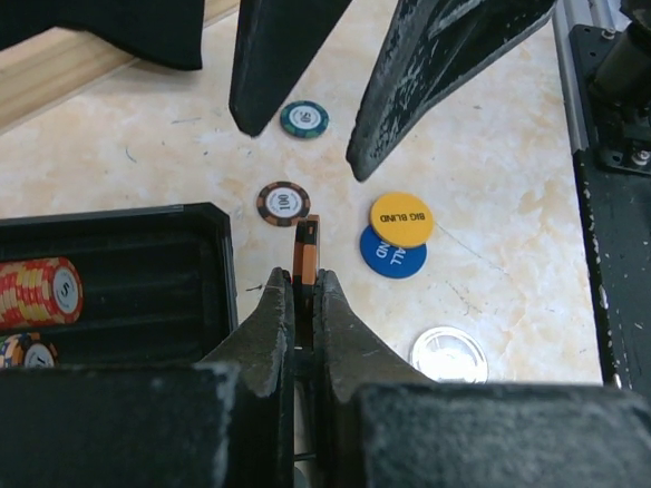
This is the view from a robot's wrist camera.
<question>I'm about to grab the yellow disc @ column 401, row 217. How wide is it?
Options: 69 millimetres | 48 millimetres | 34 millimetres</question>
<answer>48 millimetres</answer>
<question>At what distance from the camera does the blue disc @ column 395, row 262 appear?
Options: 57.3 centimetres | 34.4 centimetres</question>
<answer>34.4 centimetres</answer>
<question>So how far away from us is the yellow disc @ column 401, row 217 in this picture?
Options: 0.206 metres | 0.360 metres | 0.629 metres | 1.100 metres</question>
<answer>0.360 metres</answer>
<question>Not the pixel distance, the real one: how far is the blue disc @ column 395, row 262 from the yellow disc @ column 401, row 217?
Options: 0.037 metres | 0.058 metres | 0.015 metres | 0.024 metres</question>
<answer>0.037 metres</answer>
